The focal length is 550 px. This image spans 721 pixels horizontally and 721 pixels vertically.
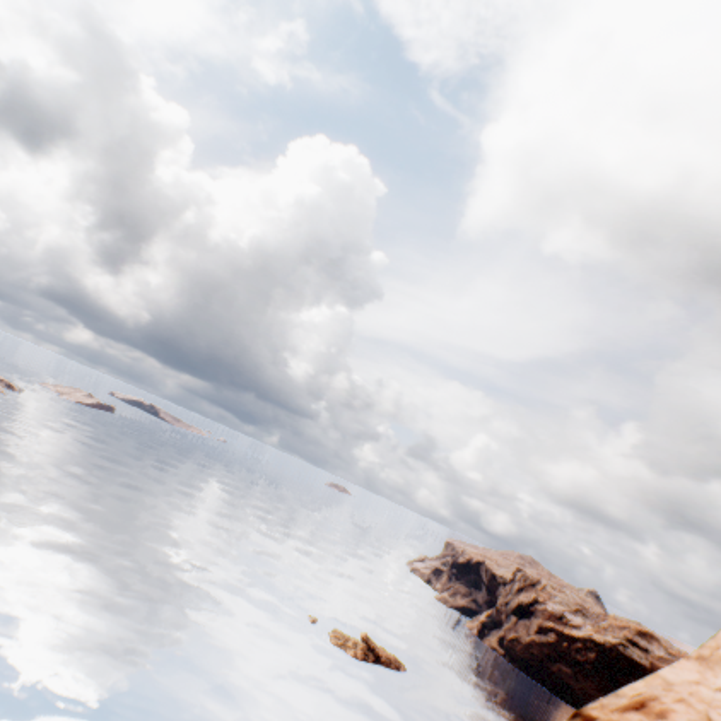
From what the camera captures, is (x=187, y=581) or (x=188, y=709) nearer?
(x=188, y=709)

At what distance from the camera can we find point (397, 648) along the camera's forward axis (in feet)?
261

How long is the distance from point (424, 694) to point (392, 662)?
553 centimetres

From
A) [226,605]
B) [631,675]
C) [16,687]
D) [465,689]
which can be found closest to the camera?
[16,687]

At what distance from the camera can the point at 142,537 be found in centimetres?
7516

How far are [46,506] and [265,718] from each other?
4276 centimetres

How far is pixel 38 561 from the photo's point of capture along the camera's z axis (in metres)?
52.7

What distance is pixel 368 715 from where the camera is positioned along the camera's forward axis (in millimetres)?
54640

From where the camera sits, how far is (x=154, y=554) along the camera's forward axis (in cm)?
7054

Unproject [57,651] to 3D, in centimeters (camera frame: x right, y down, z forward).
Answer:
(-2319, 2207, 3975)

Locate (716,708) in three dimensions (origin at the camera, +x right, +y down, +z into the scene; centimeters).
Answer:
(2469, 2462, 4253)

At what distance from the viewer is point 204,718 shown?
40.8 metres

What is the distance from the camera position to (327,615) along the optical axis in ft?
259

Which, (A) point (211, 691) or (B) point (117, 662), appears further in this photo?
(A) point (211, 691)

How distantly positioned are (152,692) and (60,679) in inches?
278

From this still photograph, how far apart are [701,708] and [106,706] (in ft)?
138

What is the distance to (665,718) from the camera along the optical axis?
4358cm

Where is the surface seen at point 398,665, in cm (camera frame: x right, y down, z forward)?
(413, 3881, 7170)

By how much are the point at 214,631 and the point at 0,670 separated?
24.4 meters

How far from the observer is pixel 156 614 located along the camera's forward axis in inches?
2120

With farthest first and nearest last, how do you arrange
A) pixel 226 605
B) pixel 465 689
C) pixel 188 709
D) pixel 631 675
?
pixel 631 675 > pixel 465 689 > pixel 226 605 > pixel 188 709

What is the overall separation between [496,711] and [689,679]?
35255mm

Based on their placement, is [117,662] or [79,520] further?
[79,520]
